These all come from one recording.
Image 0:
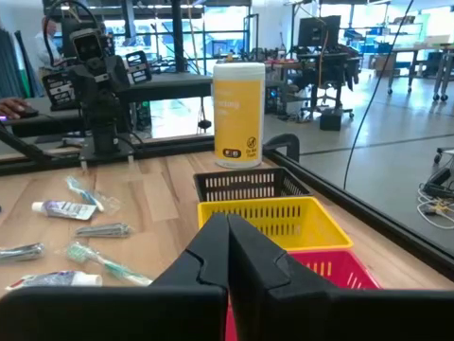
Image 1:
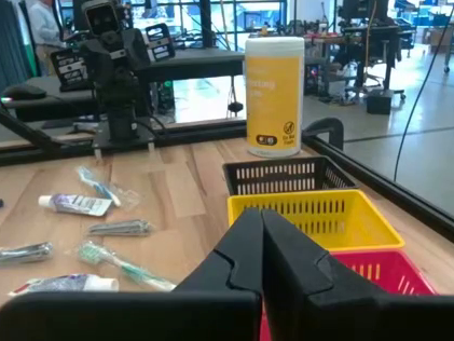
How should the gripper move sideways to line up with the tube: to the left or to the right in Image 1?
left

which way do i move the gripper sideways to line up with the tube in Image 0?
left

